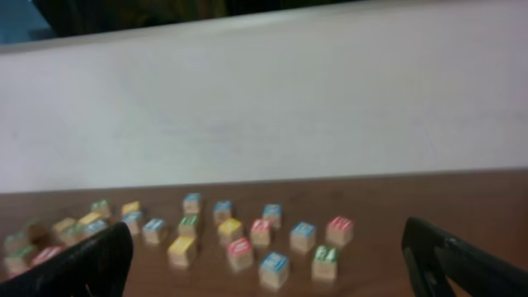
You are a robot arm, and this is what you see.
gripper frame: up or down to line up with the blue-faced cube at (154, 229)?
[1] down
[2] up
[1]
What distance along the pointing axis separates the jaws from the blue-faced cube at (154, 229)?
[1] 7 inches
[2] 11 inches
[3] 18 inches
[2]
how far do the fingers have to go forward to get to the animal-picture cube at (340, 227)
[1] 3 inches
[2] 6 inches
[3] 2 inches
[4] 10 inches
[4]
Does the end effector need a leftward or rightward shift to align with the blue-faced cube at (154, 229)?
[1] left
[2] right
[1]
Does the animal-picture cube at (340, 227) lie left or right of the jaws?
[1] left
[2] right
[2]
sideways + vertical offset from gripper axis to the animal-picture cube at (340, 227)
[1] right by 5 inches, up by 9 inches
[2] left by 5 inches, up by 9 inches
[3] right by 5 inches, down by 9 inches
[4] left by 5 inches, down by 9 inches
[3]
